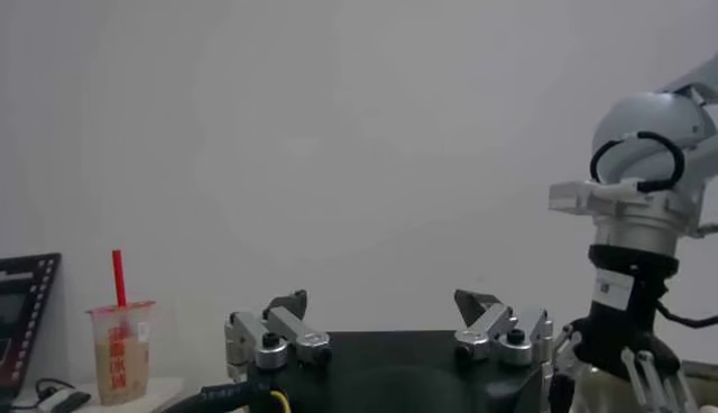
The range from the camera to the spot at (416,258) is 65.4 cm.
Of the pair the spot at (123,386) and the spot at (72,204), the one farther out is the spot at (72,204).
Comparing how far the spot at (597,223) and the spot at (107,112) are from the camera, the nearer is the spot at (597,223).
